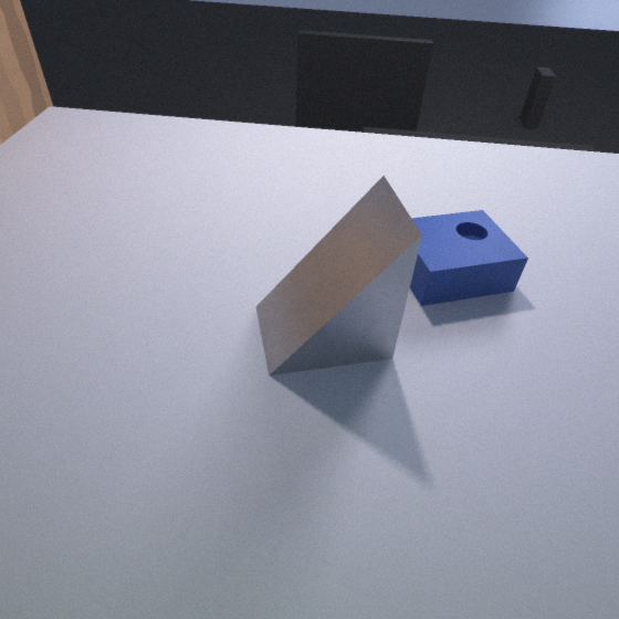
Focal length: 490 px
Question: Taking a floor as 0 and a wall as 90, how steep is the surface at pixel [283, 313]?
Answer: 50 degrees

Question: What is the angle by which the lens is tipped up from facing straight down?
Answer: 47 degrees

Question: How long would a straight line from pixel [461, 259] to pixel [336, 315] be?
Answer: 19.8 cm

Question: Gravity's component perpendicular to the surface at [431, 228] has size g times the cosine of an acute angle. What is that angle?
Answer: 0 degrees

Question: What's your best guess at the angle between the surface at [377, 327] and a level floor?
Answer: 90 degrees

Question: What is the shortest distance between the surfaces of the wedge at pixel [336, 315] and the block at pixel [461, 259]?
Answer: 6.0 cm

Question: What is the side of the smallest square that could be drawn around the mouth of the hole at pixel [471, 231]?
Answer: 3.9 cm

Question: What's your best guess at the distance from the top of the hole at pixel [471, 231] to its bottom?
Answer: 1.5 cm

